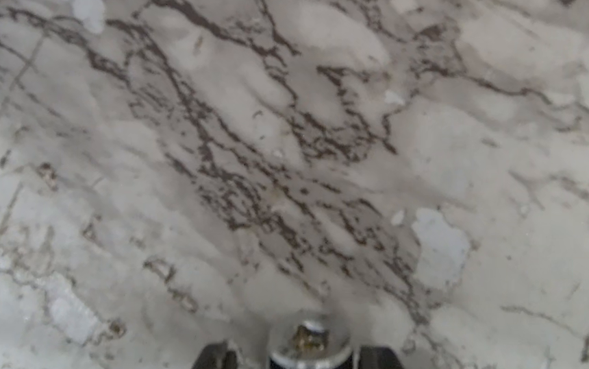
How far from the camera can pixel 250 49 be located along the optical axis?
91mm

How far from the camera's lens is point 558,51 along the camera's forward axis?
0.094 meters

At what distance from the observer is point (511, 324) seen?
0.111 m

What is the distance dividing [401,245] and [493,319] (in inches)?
1.08

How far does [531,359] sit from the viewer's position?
11.3 centimetres

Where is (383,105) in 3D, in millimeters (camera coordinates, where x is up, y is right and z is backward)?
(16, 19, -95)

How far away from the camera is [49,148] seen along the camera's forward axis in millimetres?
95

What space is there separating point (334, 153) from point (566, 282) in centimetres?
6.0

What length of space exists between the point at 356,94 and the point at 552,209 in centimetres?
5.0

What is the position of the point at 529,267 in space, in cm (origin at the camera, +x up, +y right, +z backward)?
(-1.6, 5.2, -10.7)

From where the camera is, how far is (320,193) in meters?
0.100

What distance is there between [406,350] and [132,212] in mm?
67

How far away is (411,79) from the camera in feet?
0.309

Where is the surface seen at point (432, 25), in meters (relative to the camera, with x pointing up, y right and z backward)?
(0.031, 0.029, -0.091)

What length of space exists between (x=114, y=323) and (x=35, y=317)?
1.7 centimetres

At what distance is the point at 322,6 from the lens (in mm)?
89

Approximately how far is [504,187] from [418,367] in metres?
0.043

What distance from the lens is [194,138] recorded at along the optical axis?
0.096 meters
